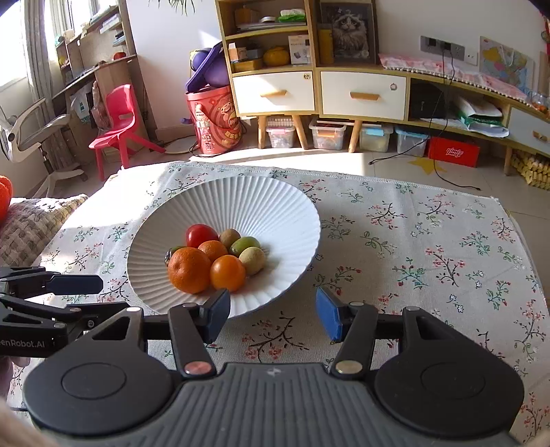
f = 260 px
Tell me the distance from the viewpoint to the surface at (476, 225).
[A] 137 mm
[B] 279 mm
B
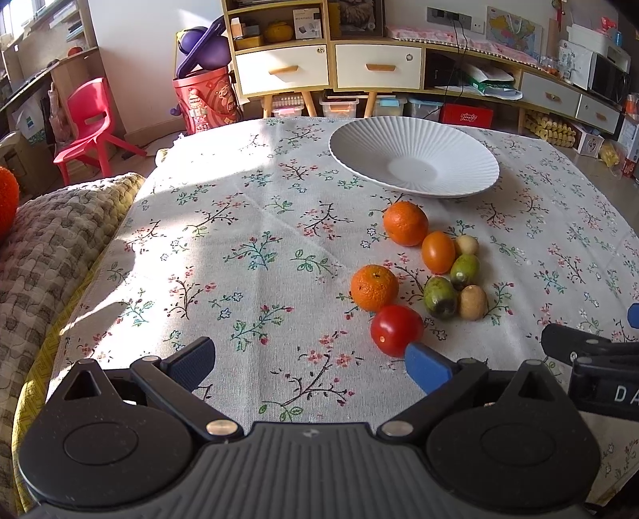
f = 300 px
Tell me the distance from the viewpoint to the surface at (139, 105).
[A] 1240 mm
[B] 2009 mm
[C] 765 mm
A
